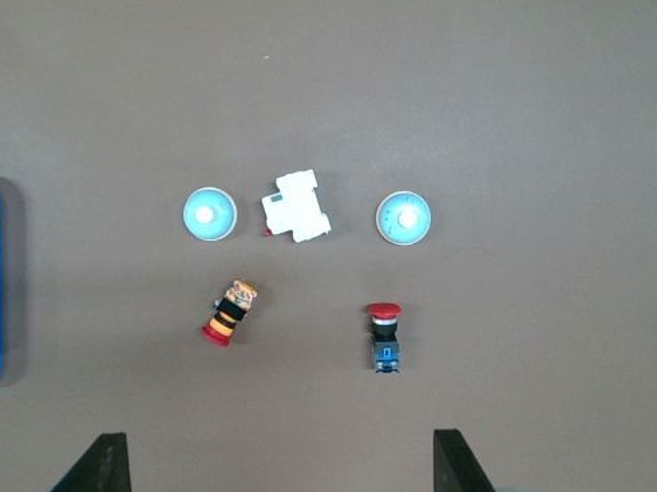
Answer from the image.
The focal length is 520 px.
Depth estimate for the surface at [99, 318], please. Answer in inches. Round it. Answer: 25 in.
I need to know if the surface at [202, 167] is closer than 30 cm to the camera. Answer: No.
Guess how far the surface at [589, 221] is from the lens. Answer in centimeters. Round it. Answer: 63 cm.
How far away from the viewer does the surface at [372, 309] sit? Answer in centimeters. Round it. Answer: 62 cm.
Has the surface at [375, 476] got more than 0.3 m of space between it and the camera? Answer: Yes.
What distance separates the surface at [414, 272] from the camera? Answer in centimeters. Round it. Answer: 64 cm.
